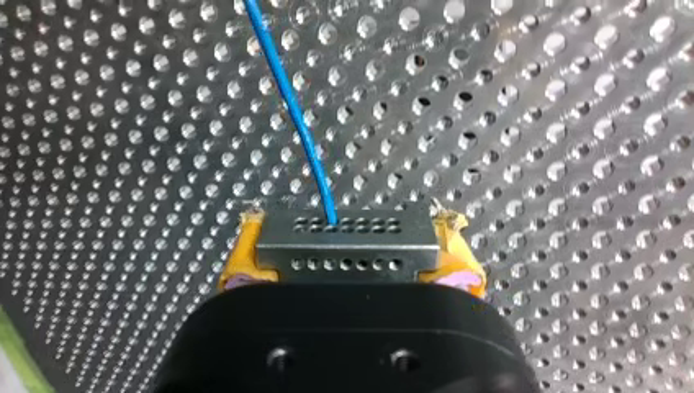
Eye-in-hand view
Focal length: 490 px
Question: What's the distance to the spot at 349,249 from the camera position, in millimetres? Number only.
Answer: 113

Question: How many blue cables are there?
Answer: Just one

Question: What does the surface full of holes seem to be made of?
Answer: Shiny metal

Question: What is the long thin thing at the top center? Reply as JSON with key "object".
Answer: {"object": "blue cable"}

Question: Which is the far one, the spot at 231,226 or the spot at 431,305?
Answer: spot at 231,226

